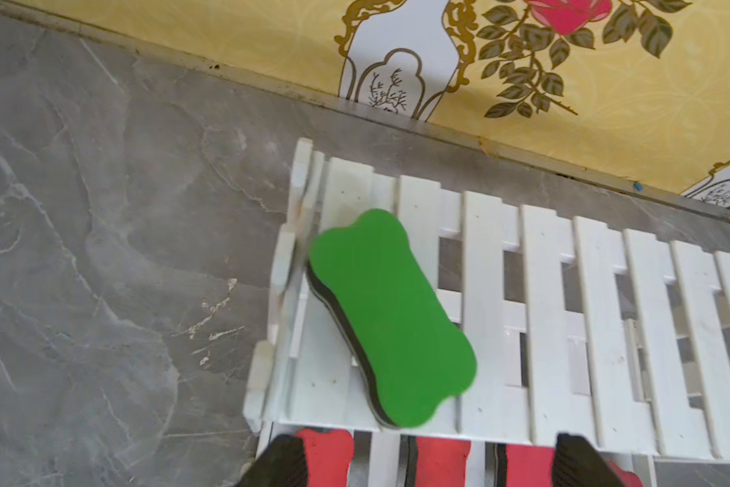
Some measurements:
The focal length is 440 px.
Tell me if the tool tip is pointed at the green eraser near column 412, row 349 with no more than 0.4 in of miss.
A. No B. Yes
A. No
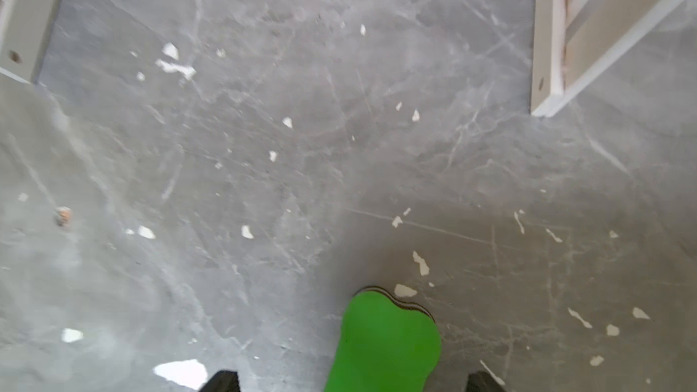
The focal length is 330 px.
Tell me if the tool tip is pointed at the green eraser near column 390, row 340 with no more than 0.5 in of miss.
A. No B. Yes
A. No
